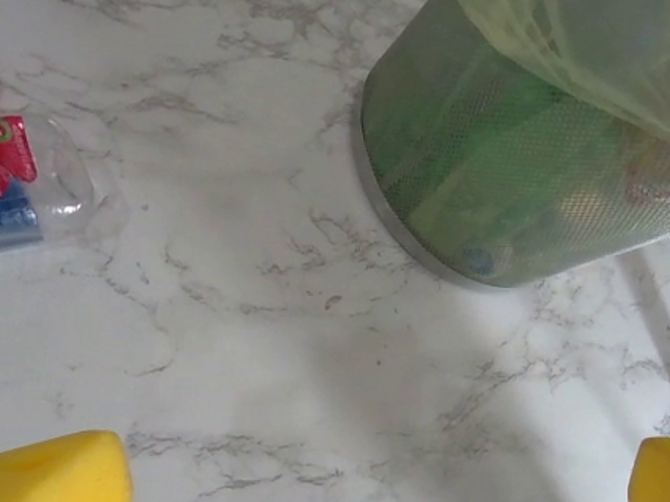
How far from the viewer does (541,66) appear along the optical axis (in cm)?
27.5

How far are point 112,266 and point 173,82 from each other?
0.13 m

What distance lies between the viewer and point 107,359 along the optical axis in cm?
32.4

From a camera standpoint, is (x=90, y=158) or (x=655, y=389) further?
(x=655, y=389)

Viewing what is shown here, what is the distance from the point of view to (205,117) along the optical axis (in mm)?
403

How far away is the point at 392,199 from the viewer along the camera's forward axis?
1.346 feet

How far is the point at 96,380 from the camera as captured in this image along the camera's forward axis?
1.043 feet

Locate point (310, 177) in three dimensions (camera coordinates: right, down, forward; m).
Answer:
(-0.016, -0.050, 0.426)

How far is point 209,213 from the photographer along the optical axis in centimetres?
38.1

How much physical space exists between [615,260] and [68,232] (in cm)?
46.3

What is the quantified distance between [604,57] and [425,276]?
0.22 metres

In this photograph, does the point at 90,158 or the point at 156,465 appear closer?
the point at 156,465

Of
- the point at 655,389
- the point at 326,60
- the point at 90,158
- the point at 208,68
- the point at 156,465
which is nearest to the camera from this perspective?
the point at 156,465

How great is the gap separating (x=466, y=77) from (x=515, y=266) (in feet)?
0.45

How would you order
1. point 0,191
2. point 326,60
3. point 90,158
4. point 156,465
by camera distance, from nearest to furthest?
point 0,191 < point 156,465 < point 90,158 < point 326,60

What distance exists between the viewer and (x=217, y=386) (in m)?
0.34

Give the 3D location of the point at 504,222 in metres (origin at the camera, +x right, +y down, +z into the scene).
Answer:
(0.102, -0.017, 0.365)

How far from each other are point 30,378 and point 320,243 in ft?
0.61

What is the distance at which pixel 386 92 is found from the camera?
1.330 feet

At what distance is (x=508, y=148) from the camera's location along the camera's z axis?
0.33 m

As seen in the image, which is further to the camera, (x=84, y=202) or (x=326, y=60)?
(x=326, y=60)

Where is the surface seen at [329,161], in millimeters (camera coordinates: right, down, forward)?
(-3, -63, 438)

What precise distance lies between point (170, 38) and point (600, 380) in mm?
416
